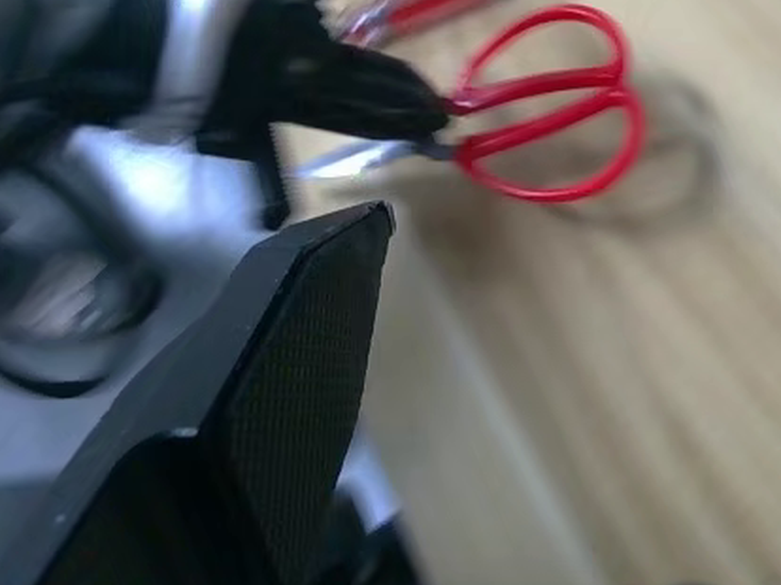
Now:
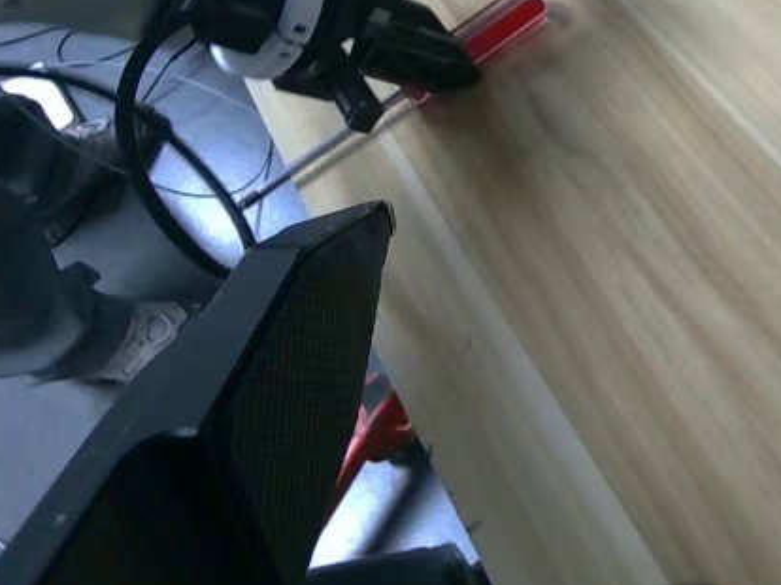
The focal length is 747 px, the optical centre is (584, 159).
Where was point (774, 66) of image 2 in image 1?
[675, 23]
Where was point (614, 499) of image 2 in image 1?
[489, 384]
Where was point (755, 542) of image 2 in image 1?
[612, 424]
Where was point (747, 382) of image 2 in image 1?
[620, 288]
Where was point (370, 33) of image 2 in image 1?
moved
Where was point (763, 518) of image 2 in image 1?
[621, 404]
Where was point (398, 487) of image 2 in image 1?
hidden
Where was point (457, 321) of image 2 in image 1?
hidden
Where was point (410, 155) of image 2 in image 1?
hidden
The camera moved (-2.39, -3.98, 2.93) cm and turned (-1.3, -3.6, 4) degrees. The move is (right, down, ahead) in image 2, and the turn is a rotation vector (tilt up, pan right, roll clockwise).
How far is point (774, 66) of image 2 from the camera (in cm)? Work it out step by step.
Match in image 1: (675, 23)
Lens distortion: small
With the camera's turn undone = (675, 23) rotated by (1.3, 3.6, -4) degrees = (713, -4)
Shift in y = -4 − 66 = -70 px
Pixels from centre = -4 − 159 = -163 px
Depth = (focal length × move down − pixels from centre × move ahead) ÷ shift = (747 × (-3.98) − (-163) × 2.93) ÷ (-70) = (-2973.06 − (-477.59)) ÷ (-70) = -2495.47 ÷ (-70) = 35.6 cm
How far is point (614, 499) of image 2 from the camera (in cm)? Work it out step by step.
Match in image 1: (489, 384)
Lens distortion: small
With the camera's turn undone = (489, 384) rotated by (1.3, 3.6, -4) degrees = (552, 369)
Shift in y = 369 − 499 = -130 px
Pixels from centre = 369 − 159 = 210 px
Depth = (focal length × move down − pixels from centre × move ahead) ÷ shift = (747 × (-3.98) − 210 × 2.93) ÷ (-130) = (-2973.06 − 615.3) ÷ (-130) = -3588.36 ÷ (-130) = 27.6 cm
